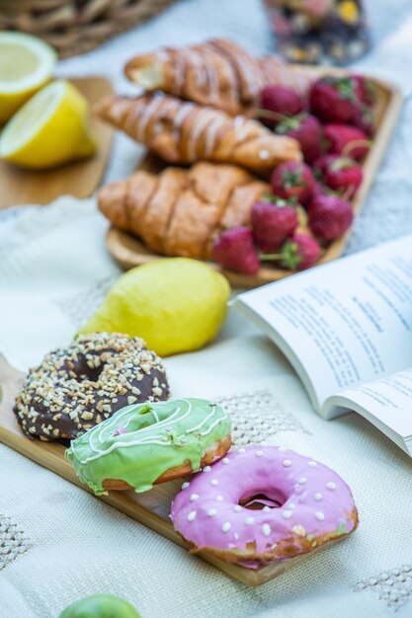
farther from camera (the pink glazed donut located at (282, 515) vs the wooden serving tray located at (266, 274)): wooden serving tray
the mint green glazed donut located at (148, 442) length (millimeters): 80
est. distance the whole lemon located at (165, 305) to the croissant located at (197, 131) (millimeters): 169
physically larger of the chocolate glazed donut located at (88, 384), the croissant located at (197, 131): croissant
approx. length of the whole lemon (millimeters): 92
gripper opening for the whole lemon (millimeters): 57
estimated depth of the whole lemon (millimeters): 759
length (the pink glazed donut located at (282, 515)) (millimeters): 87
